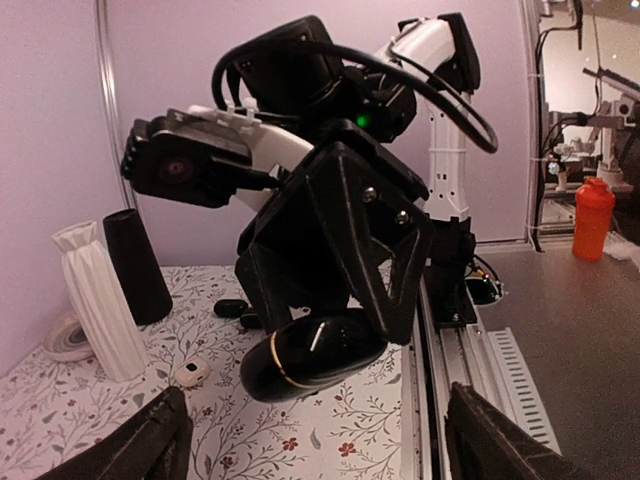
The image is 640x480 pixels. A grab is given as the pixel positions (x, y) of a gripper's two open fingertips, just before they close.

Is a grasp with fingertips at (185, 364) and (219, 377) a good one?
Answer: Yes

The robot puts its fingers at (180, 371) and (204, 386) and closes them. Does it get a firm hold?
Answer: Yes

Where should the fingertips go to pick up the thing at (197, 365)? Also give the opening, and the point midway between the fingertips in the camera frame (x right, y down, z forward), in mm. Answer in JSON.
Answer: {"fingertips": [[175, 394], [219, 362]], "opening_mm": 84, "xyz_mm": [-168, 202, 434]}

